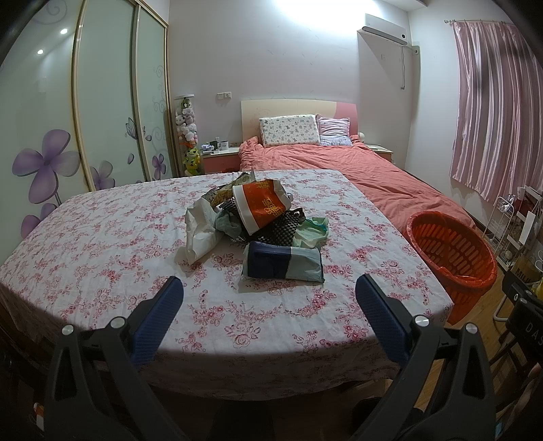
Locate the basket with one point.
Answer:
(451, 251)

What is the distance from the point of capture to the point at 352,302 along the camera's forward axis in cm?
24.9

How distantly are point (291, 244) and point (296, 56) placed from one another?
2580 millimetres

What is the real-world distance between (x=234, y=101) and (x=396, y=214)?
2.120 metres

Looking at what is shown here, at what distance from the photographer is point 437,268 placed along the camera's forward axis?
28.4cm

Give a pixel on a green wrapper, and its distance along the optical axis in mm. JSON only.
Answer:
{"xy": [314, 231], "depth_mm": 382}

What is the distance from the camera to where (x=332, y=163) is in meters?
1.689

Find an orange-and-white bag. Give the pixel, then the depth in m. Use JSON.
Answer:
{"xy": [263, 207], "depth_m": 0.350}

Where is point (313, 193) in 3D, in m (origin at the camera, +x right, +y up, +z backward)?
(0.108, 0.073, -0.522)

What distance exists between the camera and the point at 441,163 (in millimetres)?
2074

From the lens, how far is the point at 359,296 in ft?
0.357

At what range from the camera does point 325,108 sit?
7.307ft

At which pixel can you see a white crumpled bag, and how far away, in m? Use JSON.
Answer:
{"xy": [200, 234], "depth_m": 0.338}

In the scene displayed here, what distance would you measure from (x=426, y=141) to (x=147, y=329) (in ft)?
11.138

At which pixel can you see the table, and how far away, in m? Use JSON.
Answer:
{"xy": [102, 244], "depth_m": 0.343}

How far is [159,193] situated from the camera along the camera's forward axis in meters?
0.557

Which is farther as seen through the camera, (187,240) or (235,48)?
(235,48)

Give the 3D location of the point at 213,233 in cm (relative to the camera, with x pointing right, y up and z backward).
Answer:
(-10.1, -1.9, -35.9)

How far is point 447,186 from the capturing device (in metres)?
2.038

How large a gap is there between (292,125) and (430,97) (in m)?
2.154

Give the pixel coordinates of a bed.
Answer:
(341, 167)

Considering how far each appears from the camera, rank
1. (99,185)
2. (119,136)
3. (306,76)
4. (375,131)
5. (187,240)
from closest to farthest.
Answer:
1. (187,240)
2. (99,185)
3. (119,136)
4. (306,76)
5. (375,131)

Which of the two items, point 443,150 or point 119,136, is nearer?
point 119,136
